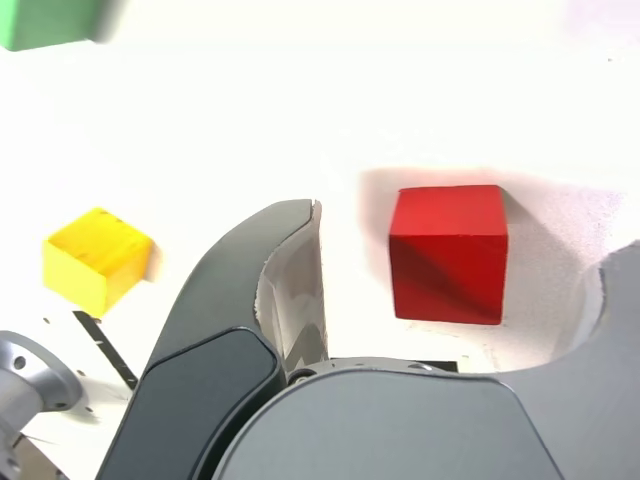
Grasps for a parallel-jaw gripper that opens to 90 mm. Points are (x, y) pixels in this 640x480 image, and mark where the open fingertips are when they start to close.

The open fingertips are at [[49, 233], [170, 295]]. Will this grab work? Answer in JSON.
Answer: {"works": true}

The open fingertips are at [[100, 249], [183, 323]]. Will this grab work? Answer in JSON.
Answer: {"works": false, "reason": "finger_hits_object"}

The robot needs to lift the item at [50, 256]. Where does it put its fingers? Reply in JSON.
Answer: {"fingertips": [[64, 212], [151, 292]]}

